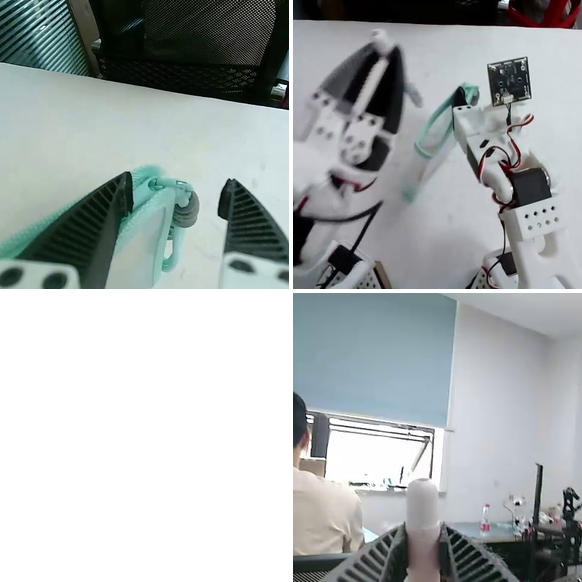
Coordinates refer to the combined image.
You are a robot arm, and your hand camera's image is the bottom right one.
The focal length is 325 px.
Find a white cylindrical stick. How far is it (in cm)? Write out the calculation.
Location: (421, 510)
Edges: (409, 559), (438, 559)
Size in the image = 438 - 409 = 29 px
Real size: about 1.1 cm
Depth = focal length * real size / size in the image = 325 * 1.1 / 29 = 12.3 cm
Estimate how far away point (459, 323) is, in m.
2.672
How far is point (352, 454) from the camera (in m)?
2.373
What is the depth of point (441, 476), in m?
2.621
